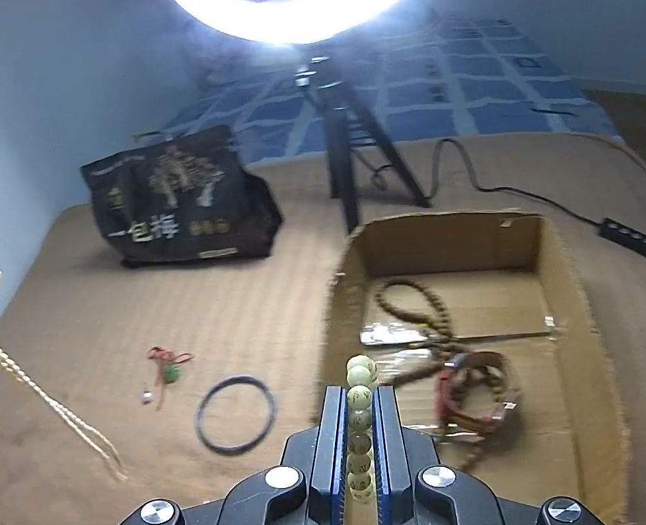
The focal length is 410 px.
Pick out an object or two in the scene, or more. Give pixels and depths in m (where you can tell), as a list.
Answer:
- black ring [236, 414]
- necklace [36, 395]
- pale bead bracelet [360, 382]
- black bag [179, 201]: 0.438 m
- tripod [340, 142]: 0.367 m
- power strip [628, 237]: 0.321 m

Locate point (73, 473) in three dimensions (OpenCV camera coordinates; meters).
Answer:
(-0.246, 0.193, 0.298)

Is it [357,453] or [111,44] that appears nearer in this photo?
[357,453]

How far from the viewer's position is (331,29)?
11.75 inches

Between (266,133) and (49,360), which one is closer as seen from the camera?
(49,360)

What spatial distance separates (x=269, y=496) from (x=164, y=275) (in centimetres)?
44.8

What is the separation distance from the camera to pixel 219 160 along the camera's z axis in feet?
1.311

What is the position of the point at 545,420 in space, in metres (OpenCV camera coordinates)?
(0.152, 0.108, 0.234)

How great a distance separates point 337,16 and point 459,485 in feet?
1.079

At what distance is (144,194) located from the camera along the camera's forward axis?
445mm

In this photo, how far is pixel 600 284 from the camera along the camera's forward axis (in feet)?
1.000

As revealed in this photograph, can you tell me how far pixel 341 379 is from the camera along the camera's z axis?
0.888 ft

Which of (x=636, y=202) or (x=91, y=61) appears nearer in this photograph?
(x=636, y=202)

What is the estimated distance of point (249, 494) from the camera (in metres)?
0.072

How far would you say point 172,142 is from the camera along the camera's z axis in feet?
1.281

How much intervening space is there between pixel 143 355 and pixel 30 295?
0.337 metres

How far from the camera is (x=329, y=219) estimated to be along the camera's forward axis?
1.548 ft

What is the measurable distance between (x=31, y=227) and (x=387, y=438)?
789 millimetres
